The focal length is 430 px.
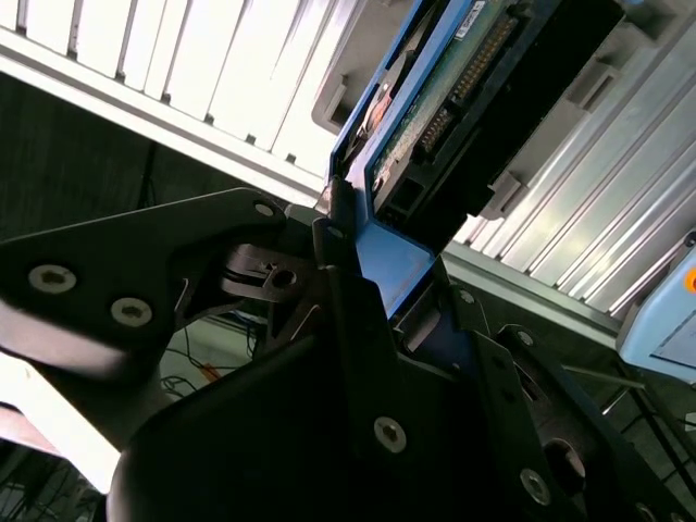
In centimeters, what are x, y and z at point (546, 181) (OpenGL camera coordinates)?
(19.1, 7.4, -40.9)

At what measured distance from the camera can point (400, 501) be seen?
0.204 ft

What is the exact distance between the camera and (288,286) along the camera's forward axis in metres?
0.110

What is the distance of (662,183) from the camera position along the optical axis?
0.409m

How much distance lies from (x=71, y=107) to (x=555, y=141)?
1274 mm

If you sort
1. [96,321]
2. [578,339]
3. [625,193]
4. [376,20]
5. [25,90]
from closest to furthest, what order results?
[96,321] < [376,20] < [625,193] < [25,90] < [578,339]

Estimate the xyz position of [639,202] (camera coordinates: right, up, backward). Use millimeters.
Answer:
(289, 55, -420)

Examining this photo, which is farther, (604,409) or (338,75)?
(604,409)

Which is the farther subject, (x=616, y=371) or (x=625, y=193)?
(x=616, y=371)

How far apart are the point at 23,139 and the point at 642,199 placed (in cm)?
149.3

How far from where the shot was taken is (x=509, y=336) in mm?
121

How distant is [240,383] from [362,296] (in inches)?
1.31

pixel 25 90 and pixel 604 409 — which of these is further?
pixel 604 409

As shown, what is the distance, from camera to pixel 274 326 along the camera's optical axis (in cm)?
10.7

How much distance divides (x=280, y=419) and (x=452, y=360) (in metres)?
0.051

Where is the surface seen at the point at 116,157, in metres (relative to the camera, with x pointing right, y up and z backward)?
(-0.669, 0.295, -1.244)

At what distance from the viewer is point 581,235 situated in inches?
17.29

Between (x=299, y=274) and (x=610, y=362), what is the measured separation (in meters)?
1.840

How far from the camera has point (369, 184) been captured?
14.6 cm

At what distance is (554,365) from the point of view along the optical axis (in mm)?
115

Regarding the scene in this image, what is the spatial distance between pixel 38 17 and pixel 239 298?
1.248 ft

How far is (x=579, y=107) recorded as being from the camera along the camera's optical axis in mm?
350

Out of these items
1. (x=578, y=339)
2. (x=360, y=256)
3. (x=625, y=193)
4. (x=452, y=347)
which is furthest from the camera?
(x=578, y=339)
